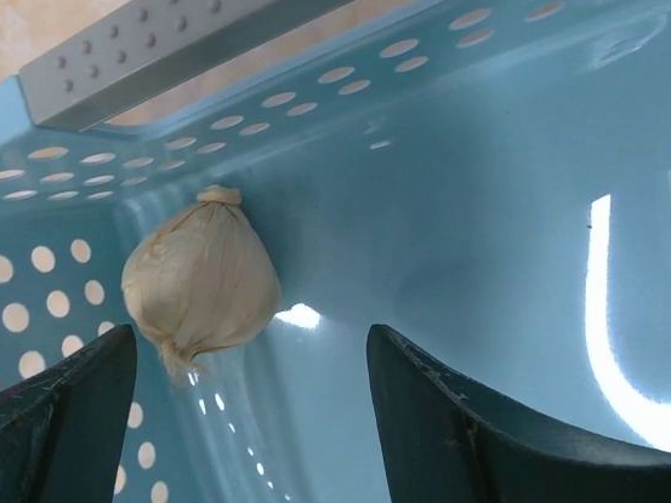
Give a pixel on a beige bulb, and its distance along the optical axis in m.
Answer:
(200, 283), 0.141 m

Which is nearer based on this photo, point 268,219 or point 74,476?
point 74,476

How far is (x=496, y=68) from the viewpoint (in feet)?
0.477

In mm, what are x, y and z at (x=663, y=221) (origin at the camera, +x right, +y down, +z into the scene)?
(81, -7, 141)

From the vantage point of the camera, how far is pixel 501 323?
0.512 ft

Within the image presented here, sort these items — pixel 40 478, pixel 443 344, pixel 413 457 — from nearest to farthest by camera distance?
pixel 40 478 < pixel 413 457 < pixel 443 344

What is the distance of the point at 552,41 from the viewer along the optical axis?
0.141 metres

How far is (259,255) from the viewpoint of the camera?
15.3cm

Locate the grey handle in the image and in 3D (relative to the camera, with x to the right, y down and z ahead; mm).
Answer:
[200, 35], at (-20, -32, 76)

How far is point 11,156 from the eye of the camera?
101mm

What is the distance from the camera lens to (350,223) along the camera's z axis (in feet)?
0.536

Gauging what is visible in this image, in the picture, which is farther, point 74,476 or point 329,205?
point 329,205

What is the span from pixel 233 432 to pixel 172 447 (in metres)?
0.023

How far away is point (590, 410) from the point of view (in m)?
0.153

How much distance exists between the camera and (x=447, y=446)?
0.296 ft

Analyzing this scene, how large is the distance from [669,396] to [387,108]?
0.351ft

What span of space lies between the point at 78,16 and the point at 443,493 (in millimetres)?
190

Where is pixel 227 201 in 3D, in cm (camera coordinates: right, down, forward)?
(-3.4, -1.6, 16.2)

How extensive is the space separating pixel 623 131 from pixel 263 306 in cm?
10.2
